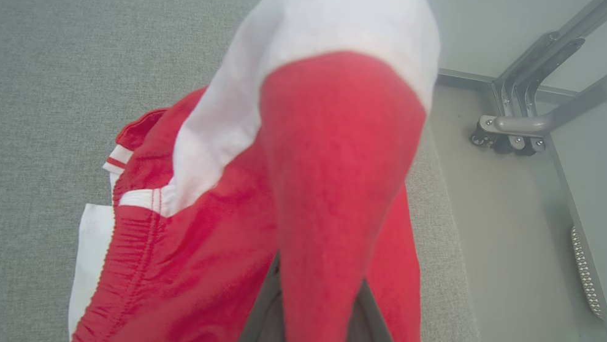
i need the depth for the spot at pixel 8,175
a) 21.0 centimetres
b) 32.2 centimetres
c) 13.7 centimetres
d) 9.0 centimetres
a)
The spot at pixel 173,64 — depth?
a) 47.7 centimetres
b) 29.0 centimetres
b)
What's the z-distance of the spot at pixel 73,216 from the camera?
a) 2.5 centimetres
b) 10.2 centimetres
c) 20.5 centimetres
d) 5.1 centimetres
c)
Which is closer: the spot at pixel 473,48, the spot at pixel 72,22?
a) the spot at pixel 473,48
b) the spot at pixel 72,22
b)
